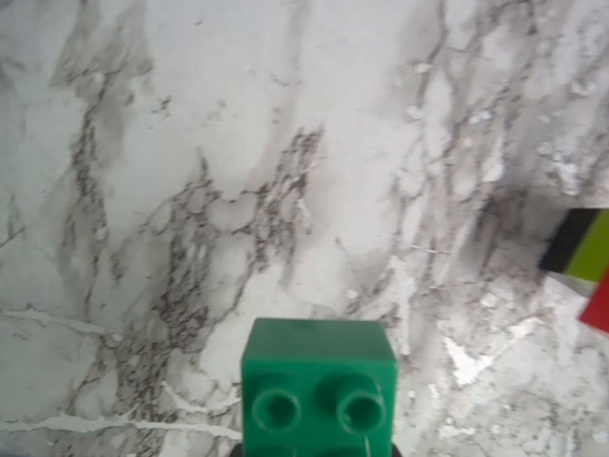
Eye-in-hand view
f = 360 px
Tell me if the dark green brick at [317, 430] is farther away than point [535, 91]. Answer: no
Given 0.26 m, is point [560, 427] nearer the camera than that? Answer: yes
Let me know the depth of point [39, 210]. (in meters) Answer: 0.164 m
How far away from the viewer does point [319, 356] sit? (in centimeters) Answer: 6.5 cm
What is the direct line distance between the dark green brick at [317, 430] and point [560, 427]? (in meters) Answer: 0.185 m
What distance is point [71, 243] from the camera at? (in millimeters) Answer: 166 mm
